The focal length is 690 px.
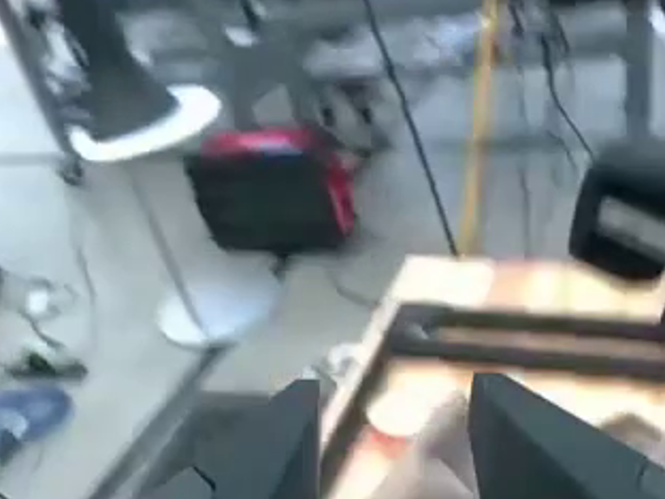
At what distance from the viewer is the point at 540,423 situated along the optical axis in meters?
0.084

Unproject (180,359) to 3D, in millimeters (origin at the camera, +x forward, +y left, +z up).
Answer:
(2069, 458, -331)

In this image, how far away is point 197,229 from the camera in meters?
2.700

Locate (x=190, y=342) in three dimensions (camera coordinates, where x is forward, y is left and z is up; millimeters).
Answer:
(2111, 434, -285)

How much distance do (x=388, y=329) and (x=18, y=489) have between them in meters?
1.431

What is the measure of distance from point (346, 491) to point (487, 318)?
250mm

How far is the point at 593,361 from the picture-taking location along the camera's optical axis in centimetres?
66.8

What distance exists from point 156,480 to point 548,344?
0.539 metres

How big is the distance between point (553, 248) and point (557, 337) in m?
1.447

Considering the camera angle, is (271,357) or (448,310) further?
(271,357)

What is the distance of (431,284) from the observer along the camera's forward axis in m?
0.848

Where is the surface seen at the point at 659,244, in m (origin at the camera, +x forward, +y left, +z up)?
(0.280, -0.134, 0.002)

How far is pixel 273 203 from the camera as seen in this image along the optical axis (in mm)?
2300

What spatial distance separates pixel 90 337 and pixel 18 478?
0.572m

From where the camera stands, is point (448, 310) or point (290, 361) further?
point (290, 361)

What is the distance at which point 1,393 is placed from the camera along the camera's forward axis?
6.939ft

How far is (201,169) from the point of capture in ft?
7.687

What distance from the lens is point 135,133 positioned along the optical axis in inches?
68.17

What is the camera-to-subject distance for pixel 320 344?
1974mm
